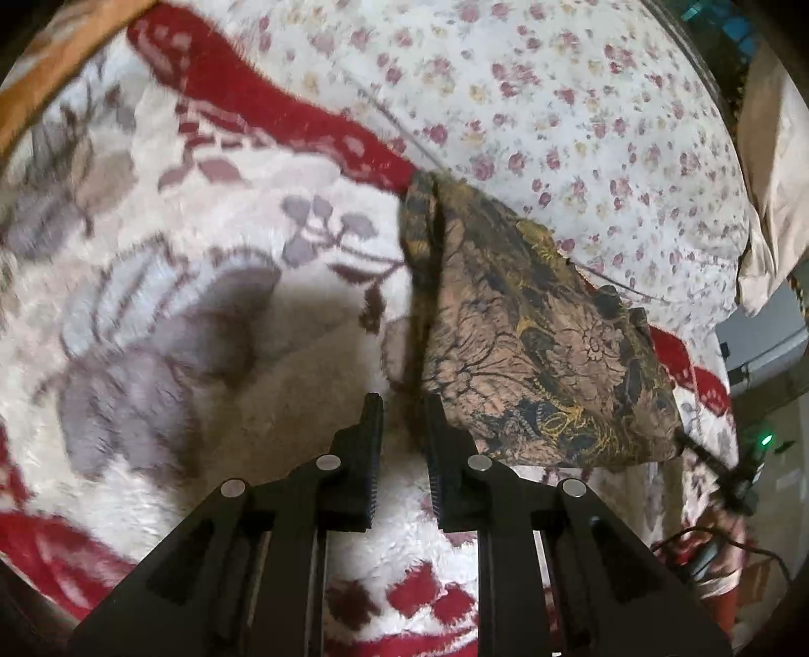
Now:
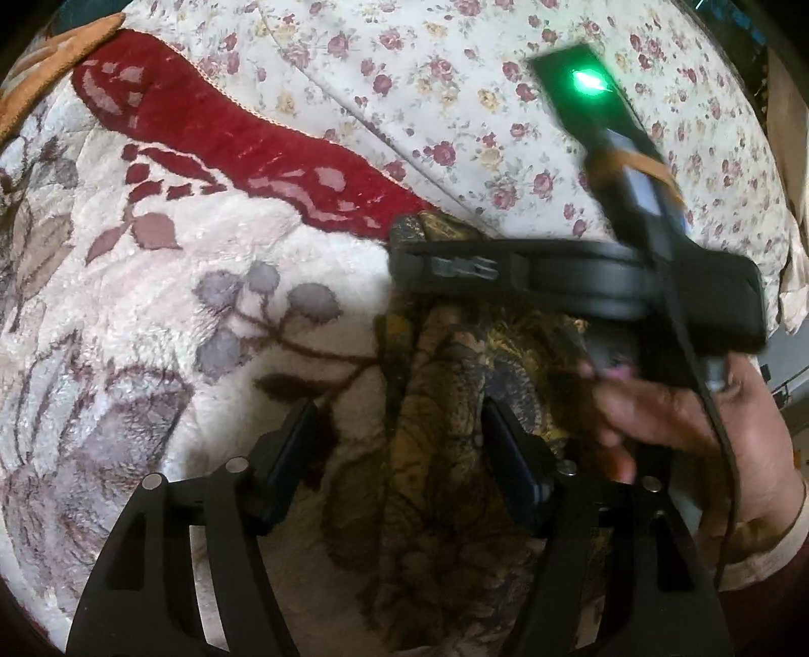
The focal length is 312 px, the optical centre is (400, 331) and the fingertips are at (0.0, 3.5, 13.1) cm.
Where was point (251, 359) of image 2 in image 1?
[321, 255]
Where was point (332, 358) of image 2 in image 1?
[375, 259]
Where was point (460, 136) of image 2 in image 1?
[452, 121]
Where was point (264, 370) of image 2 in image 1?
[332, 261]
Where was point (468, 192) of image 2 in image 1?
[455, 166]
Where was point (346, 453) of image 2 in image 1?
[390, 316]
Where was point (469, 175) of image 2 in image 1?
[457, 152]
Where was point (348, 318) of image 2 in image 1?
[382, 236]
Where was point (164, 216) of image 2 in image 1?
[225, 161]
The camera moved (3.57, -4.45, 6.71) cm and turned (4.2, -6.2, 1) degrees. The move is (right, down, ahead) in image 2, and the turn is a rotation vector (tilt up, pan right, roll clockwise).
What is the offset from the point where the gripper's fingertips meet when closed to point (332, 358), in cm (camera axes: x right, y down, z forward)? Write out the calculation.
Same point in image 1: (375, 259)
Lens distortion: small
Corrected for the turn = (375, 259) rotated by (-4.2, 6.2, -1) degrees = (408, 283)
Parallax in x = 408 - 332 = 76 px
Pixels from centre = 408 - 400 = 8 px
Depth = (focal length × move right - pixels from centre × move ahead) / parallax = (312 × 3.57 - 8 × 6.71) / 76 = (1113.84 - 53.68) / 76 = 1060.16 / 76 = 13.9 cm
Right of the camera = (x - centre x) × depth / focal length = (332 - 400) × 13.9 / 312 = -3.0 cm
Down from the camera = (y - centre y) × depth / focal length = (358 - 331) × 13.9 / 312 = 1.2 cm
Offset = (right, down, depth) - fingertips = (-3.0, 1.2, 13.9) - (0.0, 3.5, 13.1) = (-3.0, -2.3, 0.8) cm
Between the fingers? no
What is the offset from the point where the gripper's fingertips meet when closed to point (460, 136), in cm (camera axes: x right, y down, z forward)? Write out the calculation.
Same point in image 1: (452, 121)
Lens distortion: noticeable, but triangulation still works here
Corrected for the turn = (452, 121) rotated by (-4.2, 6.2, -1) degrees = (481, 147)
Parallax in x = 481 - 460 = 21 px
Pixels from centre = 481 - 400 = 81 px
Depth = (focal length × move right - pixels from centre × move ahead) / parallax = (312 × 3.57 - 81 × 6.71) / 21 = (1113.84 - 543.51) / 21 = 570.33 / 21 = 27.2 cm
Right of the camera ≈ 6.1 cm
Down from the camera ≈ -20.1 cm
Offset = (right, down, depth) - fingertips = (6.1, -20.1, 27.2) - (0.0, 3.5, 13.1) = (6.1, -23.6, 14.1) cm
Between the fingers? no
